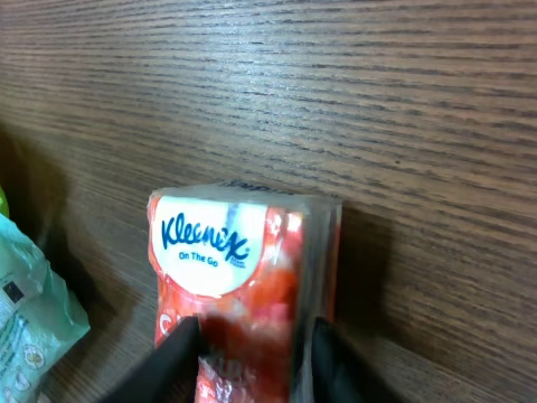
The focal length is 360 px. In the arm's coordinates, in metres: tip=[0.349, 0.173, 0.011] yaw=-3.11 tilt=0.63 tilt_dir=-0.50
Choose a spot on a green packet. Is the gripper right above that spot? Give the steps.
Green packet: pixel (30, 324)
Where the gripper would land: (254, 333)
Gap right in the image ~ -0.114 m
Gap up in the image ~ -0.026 m (measured parallel to the ground, though from here the point appears above the landing spot)
Image right, in the arm's axes = (cos(yaw), sin(yaw)) = (cos(-3.11), sin(-3.11)) = (-1.000, -0.032)
Image up, in the arm's axes = (-sin(yaw), cos(yaw)) = (0.032, -1.000)
Move = gap right * image right + gap up * image up = -0.114 * (-1.000, -0.032) + (-0.026) * (0.032, -1.000) = (0.113, 0.030) m
New position = tip + move = (0.349, 0.173) + (0.113, 0.030) = (0.462, 0.203) m
Length of the move = sqrt(0.113**2 + 0.030**2) = 0.117 m
Lined up (within 0.02 m)? 0.117 >= 0.02, so no
